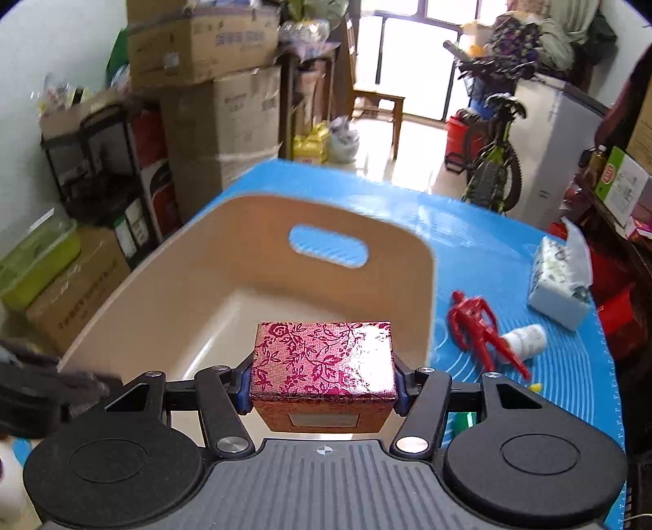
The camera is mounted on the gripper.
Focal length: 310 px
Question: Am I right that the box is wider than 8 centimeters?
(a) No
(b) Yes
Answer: a

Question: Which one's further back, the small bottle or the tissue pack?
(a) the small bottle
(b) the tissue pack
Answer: b

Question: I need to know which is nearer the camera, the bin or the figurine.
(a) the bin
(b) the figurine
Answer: a

